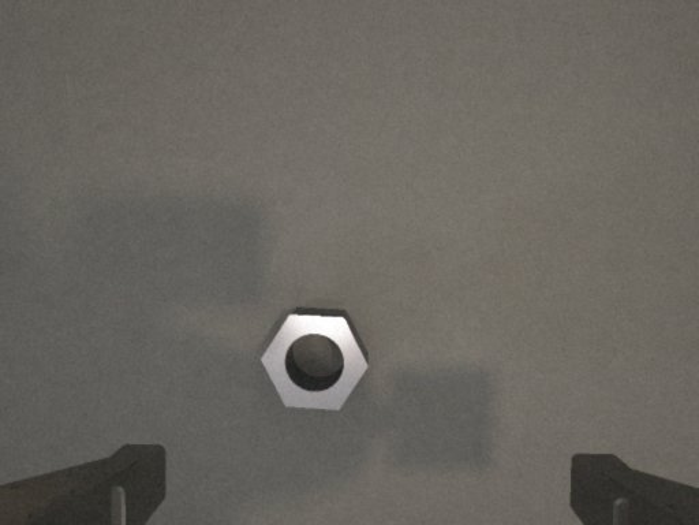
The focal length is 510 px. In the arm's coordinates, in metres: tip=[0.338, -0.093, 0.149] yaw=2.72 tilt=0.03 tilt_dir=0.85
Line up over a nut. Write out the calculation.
Nut: at (303, 383)
Where the gripper would land: (368, 370)
Gap right in the image ≈ -0.023 m
Gap up in the image ≈ -0.003 m
Image right, in the arm's axes = (cos(yaw), sin(yaw)) = (cos(2.72), sin(2.72)) = (-0.912, 0.409)
Image up, in the arm's axes = (-sin(yaw), cos(yaw)) = (-0.409, -0.912)
Move = gap right * image right + gap up * image up = -0.023 * (-0.912, 0.409) + (-0.003) * (-0.409, -0.912) = (0.022, -0.007) m
Goal = tip + move = (0.338, -0.093) + (0.022, -0.007) = (0.360, -0.100) m
Distance to move = sqrt(0.022^2 + (-0.007)^2) = 0.023 m
Already lined up (within 0.02 m)? 0.023 >= 0.02, so no
